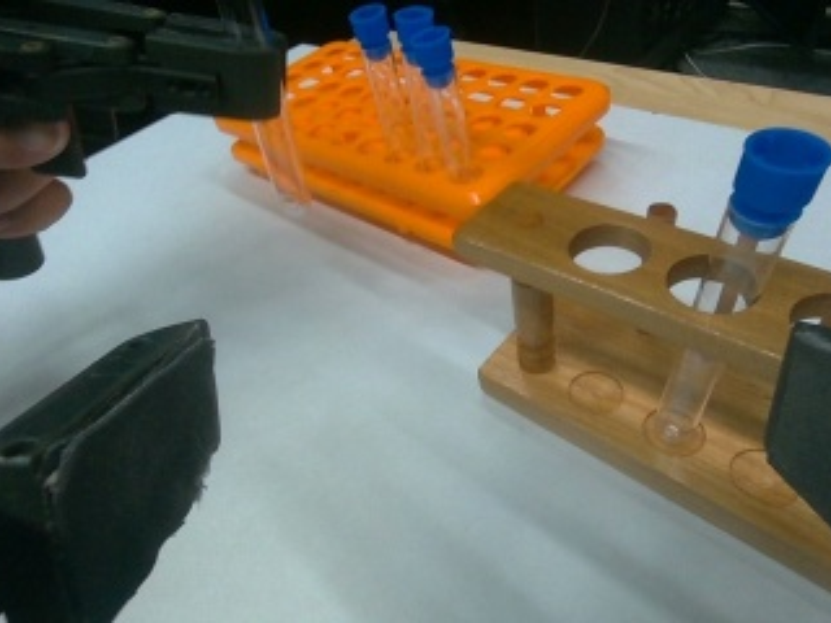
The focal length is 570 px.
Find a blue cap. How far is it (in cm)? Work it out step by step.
Location: (788, 154)
Edges: (740, 165), (807, 198)
Apparent size = sqrt((807 - 740)^2 + (198 - 165)^2) = 75 px
Physical size: about 1.4 cm
Distance = focal length * physical size / apparent size = 570 * 1.4 / 75 = 10.6 cm
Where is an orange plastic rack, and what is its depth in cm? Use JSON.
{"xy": [536, 110], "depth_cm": 30.8}
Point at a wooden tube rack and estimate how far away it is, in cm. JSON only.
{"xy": [577, 369], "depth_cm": 21.9}
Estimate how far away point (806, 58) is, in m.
1.612
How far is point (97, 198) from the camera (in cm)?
44.0
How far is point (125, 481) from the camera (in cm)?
6.5
